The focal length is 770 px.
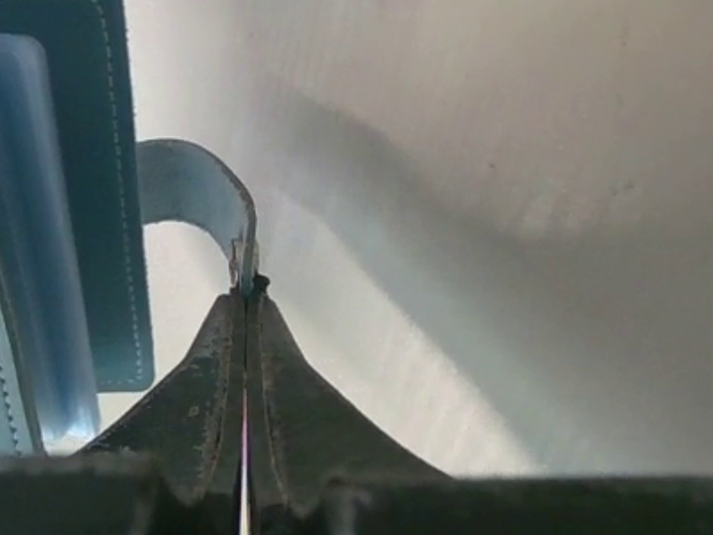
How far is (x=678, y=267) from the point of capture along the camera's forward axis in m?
0.112

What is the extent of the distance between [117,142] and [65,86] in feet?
0.044

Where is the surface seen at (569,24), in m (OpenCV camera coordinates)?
(0.031, -0.036, 0.118)

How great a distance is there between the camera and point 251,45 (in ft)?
0.585

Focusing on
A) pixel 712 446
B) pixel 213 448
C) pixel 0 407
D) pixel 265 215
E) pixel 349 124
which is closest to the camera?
pixel 213 448

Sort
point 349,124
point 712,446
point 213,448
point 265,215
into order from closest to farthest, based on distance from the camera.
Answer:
point 213,448
point 712,446
point 349,124
point 265,215

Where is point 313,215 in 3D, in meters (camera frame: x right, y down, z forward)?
(-0.010, -0.012, 0.170)

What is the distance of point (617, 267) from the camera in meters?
0.119

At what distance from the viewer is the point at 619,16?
11.2 centimetres

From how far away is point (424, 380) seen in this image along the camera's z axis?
0.153m

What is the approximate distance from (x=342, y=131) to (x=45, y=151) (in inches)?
2.47

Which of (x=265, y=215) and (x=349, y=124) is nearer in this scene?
(x=349, y=124)

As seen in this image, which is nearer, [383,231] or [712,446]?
[712,446]

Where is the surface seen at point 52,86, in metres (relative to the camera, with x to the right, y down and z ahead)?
(-0.053, -0.032, 0.128)

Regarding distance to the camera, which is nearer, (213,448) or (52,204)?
(213,448)

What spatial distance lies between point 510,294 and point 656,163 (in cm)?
3.3

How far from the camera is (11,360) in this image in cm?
12.8

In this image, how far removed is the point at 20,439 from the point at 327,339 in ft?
0.222

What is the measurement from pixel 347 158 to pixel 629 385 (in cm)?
6.9

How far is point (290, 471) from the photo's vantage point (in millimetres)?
71

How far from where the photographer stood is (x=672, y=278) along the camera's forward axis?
0.113m

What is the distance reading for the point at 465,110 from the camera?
0.442 feet

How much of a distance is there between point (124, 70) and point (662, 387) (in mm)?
99
